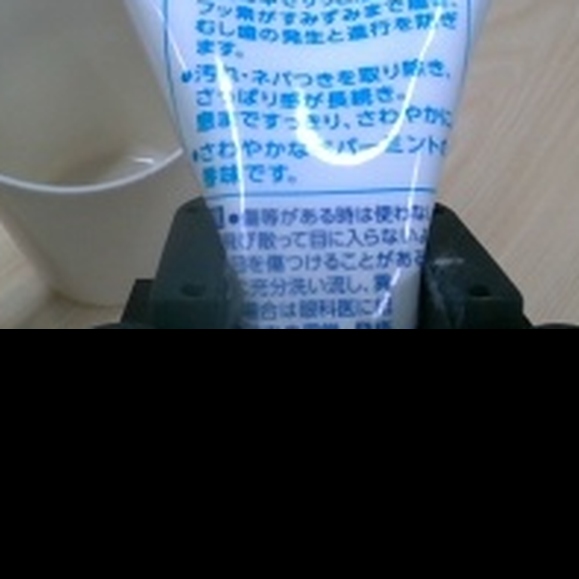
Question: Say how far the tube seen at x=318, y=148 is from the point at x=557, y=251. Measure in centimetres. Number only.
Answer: 21.1

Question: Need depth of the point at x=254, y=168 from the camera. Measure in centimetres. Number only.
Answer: 8.7

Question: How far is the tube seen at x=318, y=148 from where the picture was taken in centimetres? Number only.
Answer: 8.7

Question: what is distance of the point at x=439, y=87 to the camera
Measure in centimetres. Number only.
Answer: 8.9

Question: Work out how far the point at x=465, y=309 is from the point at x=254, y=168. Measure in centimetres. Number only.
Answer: 3.2

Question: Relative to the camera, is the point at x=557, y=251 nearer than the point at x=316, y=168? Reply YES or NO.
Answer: NO

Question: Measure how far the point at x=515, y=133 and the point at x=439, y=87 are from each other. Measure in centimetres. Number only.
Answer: 21.9

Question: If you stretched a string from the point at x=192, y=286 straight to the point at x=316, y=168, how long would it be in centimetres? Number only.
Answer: 2.3

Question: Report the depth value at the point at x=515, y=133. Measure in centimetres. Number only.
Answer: 29.3

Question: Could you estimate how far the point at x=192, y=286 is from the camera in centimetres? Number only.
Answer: 7.7

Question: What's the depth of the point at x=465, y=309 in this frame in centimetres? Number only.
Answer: 7.7

